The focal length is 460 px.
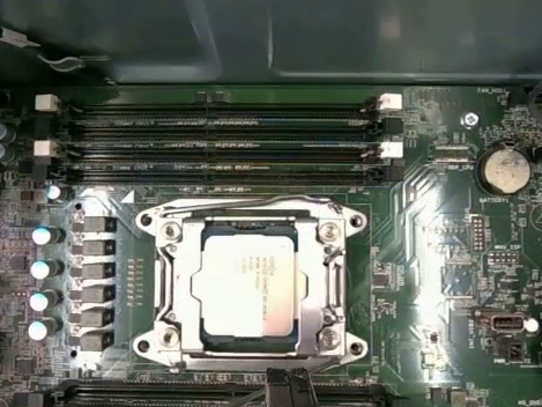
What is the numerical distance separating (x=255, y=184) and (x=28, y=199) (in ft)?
0.344

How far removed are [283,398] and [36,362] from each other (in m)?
0.128

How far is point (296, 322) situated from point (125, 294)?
77 mm

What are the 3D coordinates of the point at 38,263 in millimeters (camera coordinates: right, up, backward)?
(-101, -26, -196)

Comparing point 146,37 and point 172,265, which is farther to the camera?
point 172,265

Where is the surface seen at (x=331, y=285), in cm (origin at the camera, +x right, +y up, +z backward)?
(2.6, -3.5, -19.8)

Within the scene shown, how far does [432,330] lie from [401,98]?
0.345 ft

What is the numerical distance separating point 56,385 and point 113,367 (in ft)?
0.091

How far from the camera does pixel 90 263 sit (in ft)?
0.664

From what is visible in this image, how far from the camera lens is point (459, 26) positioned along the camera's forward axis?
0.159 meters

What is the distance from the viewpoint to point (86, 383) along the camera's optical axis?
0.646 ft

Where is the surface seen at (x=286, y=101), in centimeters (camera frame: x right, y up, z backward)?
(0.7, 4.7, -20.9)

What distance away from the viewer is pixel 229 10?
149mm

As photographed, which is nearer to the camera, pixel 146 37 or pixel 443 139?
pixel 146 37

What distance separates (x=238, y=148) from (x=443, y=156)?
0.093 meters

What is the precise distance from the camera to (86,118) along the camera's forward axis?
20.7cm

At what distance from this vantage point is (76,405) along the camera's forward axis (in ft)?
0.639

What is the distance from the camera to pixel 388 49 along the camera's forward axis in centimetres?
17.9

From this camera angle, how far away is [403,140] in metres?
0.209

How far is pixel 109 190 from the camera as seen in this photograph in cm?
20.7

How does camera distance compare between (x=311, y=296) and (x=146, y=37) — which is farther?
(x=311, y=296)
